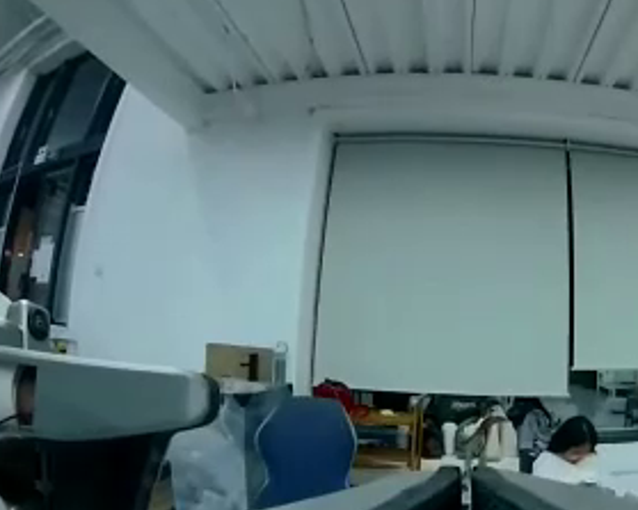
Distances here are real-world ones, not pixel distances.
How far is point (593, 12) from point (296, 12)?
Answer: That's roughly 67.1 in.
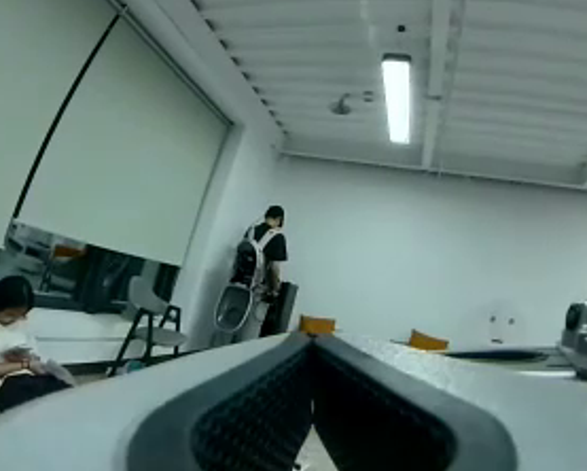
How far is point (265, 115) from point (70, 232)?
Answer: That's roughly 97.1 in.
